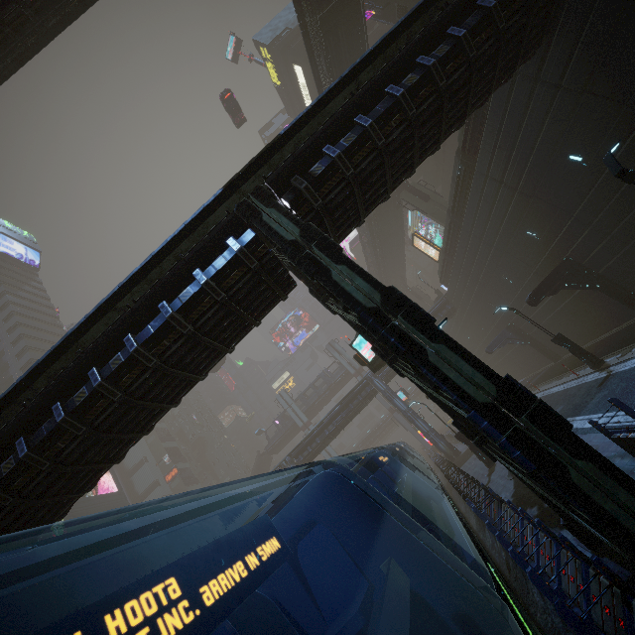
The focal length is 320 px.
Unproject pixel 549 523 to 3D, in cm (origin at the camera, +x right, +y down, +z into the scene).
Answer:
(673, 598, 923)

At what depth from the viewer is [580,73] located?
12078 mm

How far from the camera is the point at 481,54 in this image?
10039 millimetres

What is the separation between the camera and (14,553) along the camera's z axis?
1581 millimetres

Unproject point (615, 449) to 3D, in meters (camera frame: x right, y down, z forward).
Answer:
(8.81, 3.91, 9.38)

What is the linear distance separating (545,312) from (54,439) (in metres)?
30.1

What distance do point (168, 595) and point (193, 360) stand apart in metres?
9.64

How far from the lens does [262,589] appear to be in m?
1.93

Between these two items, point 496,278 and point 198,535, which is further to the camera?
point 496,278

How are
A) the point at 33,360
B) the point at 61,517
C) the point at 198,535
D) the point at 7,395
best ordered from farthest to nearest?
1. the point at 33,360
2. the point at 61,517
3. the point at 7,395
4. the point at 198,535

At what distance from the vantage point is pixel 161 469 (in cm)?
7019

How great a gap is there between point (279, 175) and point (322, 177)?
1296 mm

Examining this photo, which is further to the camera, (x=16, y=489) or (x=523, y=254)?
(x=523, y=254)

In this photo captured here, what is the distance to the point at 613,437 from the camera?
8266mm

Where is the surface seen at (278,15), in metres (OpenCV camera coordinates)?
(-5.88, -45.32, 47.62)

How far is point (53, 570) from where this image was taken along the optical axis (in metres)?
1.63

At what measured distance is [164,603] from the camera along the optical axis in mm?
1011

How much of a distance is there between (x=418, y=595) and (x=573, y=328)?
1077 inches

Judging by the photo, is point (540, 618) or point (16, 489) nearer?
point (540, 618)

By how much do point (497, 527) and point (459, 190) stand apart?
20.4 m

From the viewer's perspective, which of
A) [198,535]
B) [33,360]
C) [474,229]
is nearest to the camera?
[198,535]

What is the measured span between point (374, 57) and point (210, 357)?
35.0 feet

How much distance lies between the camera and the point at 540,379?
2822 cm
